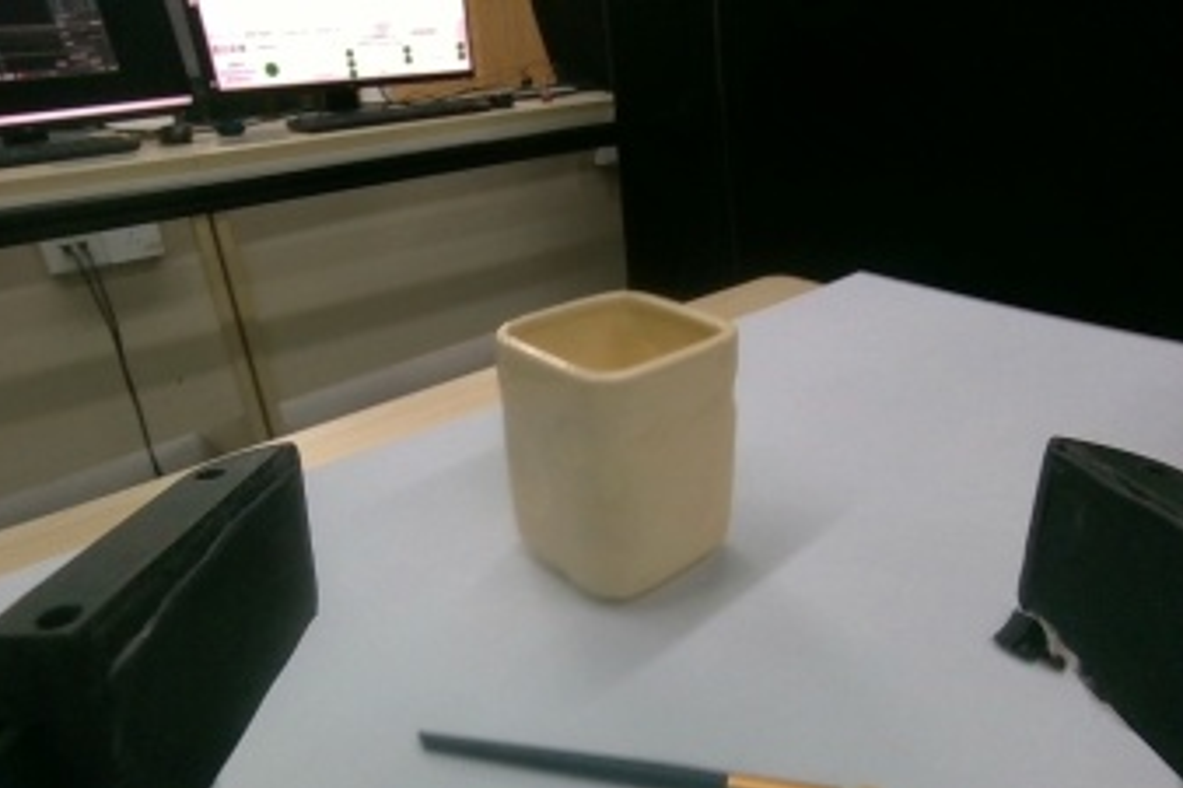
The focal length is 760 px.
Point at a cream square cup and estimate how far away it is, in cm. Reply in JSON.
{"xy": [621, 436], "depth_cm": 28.1}
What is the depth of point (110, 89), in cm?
143.8
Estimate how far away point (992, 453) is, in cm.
41.7
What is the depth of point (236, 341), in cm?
141.3
